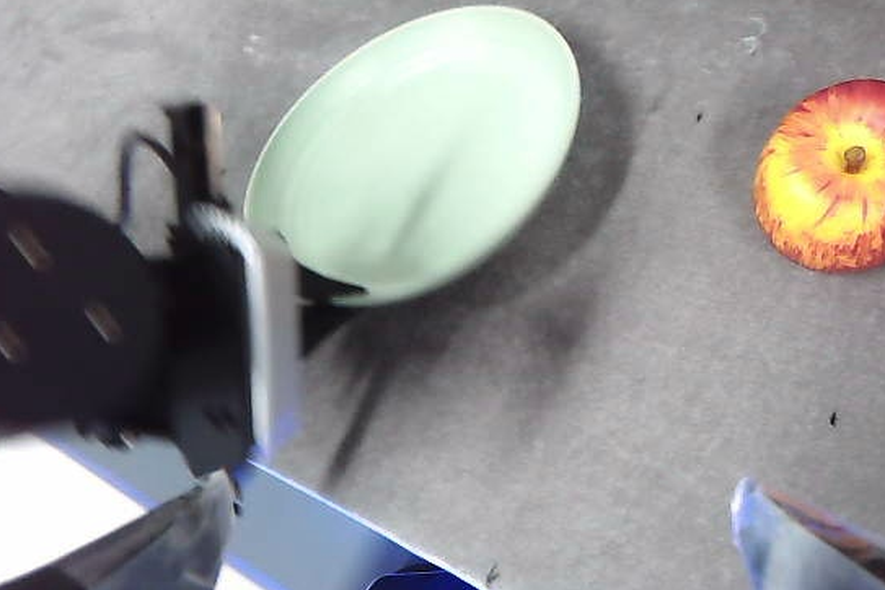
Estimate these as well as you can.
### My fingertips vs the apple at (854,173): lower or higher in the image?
lower

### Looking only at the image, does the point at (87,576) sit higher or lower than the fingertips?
lower

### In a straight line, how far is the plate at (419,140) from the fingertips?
33.1 cm

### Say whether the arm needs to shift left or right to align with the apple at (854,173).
right

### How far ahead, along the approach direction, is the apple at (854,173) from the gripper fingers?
16.6 cm

